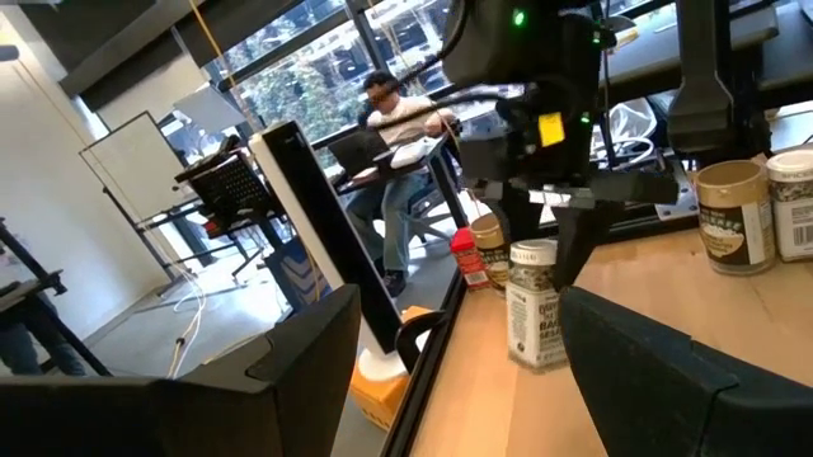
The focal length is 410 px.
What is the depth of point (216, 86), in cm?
352.3
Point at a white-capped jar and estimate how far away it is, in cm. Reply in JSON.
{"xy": [789, 165], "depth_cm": 38.4}
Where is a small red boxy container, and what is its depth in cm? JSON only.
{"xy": [470, 262], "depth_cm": 59.9}
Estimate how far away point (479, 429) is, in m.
0.400
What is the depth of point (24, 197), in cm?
356.3
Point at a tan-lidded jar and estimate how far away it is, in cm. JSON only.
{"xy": [720, 221], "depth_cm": 41.4}
